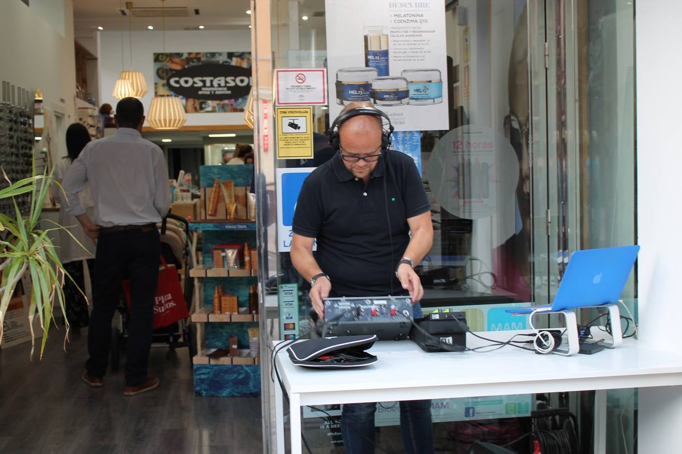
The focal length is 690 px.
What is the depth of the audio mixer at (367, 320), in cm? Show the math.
Endpoints: (322, 321), (413, 319)
Actual size: about 28.8 cm
Size in pixels = sqrt((413 - 322)^2 + (321 - 319)^2) = 91 px
Distance = focal length * actual size / size in pixels = 690 * 28.8 / 91 = 218.4 cm
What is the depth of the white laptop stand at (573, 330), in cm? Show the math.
Endpoints: (531, 327), (621, 320)
Actual size: about 27.5 cm
Size in pixels = sqrt((621 - 531)^2 + (327 - 320)^2) = 90 px
Distance = focal length * actual size / size in pixels = 690 * 27.5 / 90 = 210.8 cm
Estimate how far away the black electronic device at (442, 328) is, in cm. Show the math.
Endpoints: (410, 330), (468, 330)
Actual size: about 18.1 cm
Size in pixels = 468 - 410 = 58 px
Distance = focal length * actual size / size in pixels = 690 * 18.1 / 58 = 215.3 cm
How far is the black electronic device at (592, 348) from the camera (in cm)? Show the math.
Endpoints: (579, 347), (605, 348)
Actual size: about 8.2 cm
Size in pixels = sqrt((605 - 579)^2 + (348 - 347)^2) = 26 px
Distance = focal length * actual size / size in pixels = 690 * 8.2 / 26 = 217.6 cm
